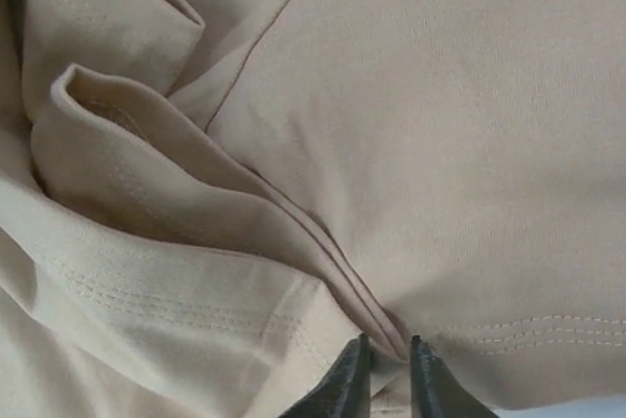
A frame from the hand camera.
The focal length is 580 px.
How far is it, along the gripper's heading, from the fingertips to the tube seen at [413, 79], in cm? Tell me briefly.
This photo doesn't show any tube.
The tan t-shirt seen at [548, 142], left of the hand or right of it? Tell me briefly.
The tan t-shirt seen at [548, 142] lies to the gripper's right.
